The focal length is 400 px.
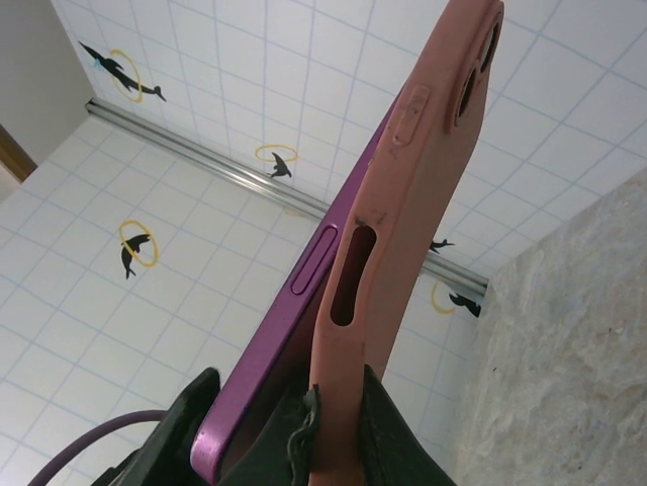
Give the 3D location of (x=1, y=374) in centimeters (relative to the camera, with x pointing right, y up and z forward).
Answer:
(-54.7, -21.9, 65.6)

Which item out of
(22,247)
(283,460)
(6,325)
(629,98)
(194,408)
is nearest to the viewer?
(283,460)

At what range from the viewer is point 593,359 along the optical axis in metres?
0.395

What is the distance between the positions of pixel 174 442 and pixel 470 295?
31.44 inches

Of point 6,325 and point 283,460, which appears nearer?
point 283,460

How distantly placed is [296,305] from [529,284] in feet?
1.972

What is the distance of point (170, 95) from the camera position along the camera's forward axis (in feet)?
2.497

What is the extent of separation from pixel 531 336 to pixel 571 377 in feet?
0.394

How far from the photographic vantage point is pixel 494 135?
0.531m

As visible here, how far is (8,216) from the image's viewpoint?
76.5cm

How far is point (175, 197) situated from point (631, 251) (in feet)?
2.542

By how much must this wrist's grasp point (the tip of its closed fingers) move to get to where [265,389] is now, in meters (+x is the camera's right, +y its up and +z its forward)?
(-0.018, -0.002, 0.004)

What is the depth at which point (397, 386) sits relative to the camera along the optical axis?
0.740 meters

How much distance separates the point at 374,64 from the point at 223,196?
1.499 ft

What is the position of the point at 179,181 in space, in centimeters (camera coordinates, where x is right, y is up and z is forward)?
(-31.9, 13.3, 85.0)

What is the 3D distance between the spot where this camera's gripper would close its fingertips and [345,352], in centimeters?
2.1

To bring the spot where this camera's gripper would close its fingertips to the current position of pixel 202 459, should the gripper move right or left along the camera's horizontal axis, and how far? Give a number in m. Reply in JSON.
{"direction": "left", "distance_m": 0.033}

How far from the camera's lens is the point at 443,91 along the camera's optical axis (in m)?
0.097

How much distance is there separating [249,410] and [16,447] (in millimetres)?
759

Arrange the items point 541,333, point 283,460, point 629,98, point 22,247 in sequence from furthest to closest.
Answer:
point 22,247 > point 541,333 > point 629,98 > point 283,460

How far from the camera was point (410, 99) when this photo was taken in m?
0.097

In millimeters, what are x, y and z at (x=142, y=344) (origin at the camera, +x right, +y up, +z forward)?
(-334, -182, 708)

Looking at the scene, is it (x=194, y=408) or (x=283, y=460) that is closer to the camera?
(x=283, y=460)

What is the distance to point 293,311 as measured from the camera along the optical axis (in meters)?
0.102

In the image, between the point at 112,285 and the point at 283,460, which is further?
the point at 112,285

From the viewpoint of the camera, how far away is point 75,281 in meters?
0.734

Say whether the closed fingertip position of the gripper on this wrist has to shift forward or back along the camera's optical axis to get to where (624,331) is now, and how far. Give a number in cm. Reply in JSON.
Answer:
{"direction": "forward", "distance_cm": 27.8}
